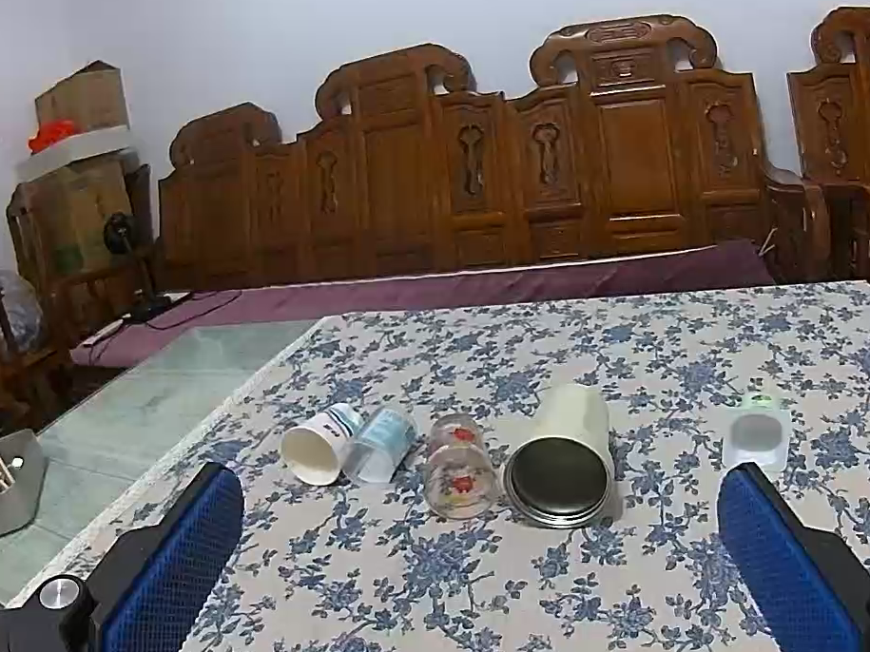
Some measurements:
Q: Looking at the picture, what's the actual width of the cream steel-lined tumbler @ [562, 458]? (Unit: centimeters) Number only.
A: 8.9
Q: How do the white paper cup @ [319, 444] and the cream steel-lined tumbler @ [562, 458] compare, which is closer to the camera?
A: cream steel-lined tumbler
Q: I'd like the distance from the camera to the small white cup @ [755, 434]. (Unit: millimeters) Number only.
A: 481
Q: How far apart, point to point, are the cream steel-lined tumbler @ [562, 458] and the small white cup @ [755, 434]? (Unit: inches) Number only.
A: 7.1
